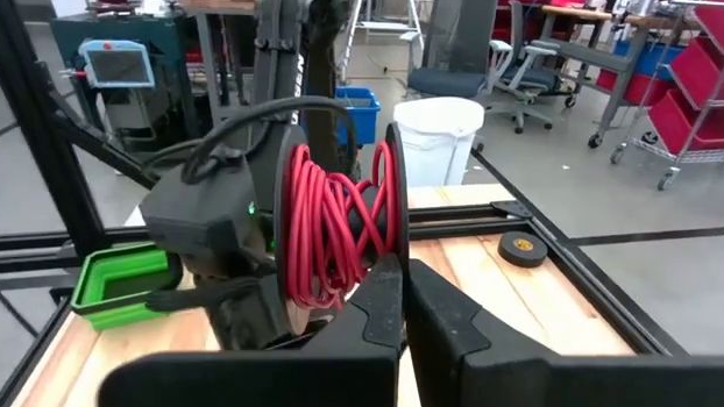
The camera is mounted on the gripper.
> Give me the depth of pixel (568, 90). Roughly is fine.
about 159 in
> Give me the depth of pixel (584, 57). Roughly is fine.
about 126 in
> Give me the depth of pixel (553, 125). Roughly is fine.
about 140 in
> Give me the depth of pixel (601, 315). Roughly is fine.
about 21 in
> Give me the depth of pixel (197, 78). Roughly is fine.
about 105 in
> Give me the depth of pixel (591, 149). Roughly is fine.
about 121 in
